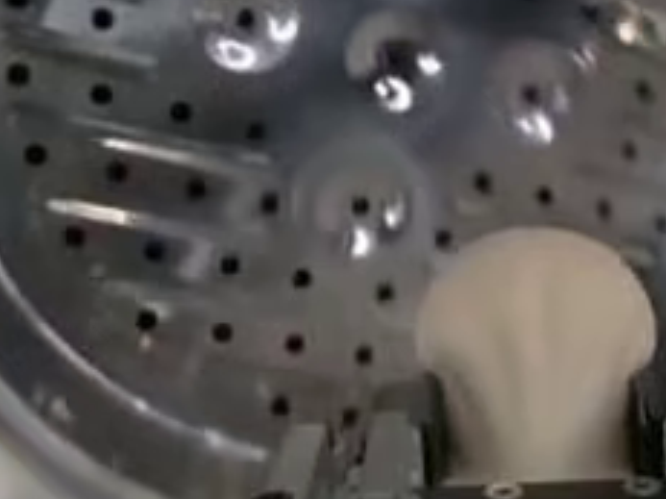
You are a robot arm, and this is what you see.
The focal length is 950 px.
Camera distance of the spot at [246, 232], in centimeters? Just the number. 32.9
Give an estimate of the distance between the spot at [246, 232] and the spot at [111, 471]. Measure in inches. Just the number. 3.5
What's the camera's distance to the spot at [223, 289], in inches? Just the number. 13.1
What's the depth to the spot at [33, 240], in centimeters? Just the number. 31.7
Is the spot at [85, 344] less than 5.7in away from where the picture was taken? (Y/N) N
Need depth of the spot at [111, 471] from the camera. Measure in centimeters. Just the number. 27.7
